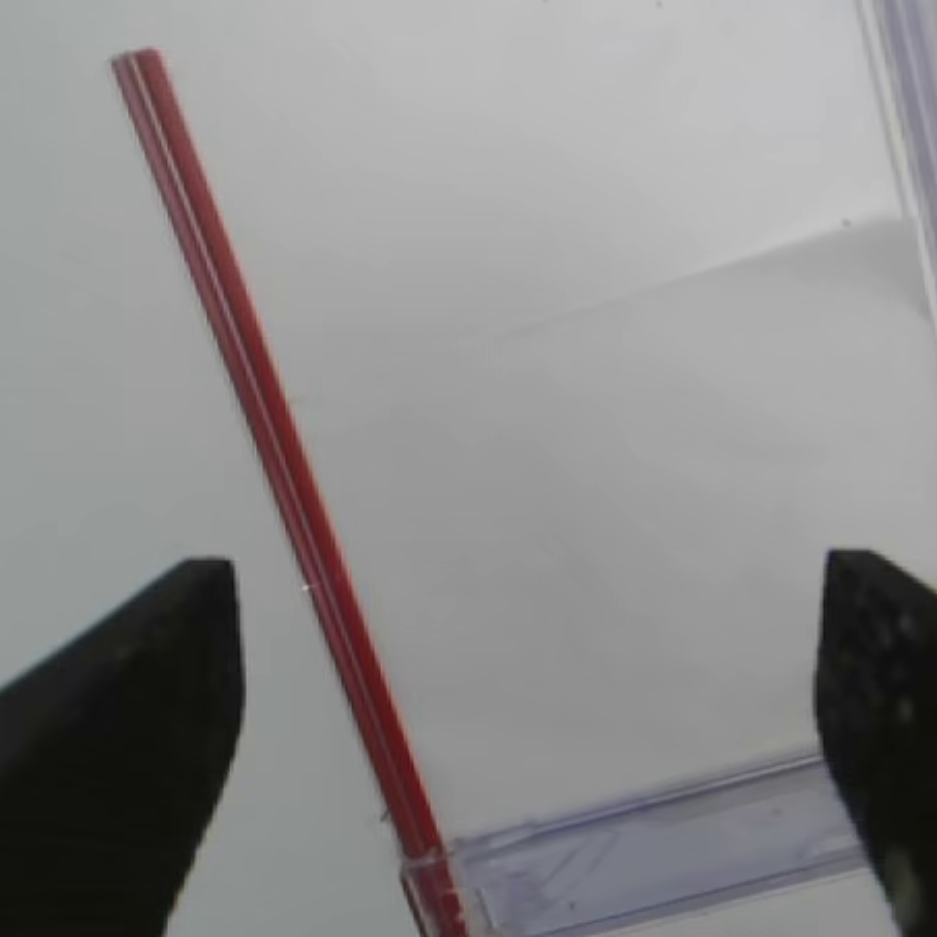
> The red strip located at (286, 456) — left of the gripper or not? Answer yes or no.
Yes
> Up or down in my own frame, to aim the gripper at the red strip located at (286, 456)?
Down
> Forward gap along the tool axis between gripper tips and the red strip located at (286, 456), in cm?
Approximately 12.4 cm
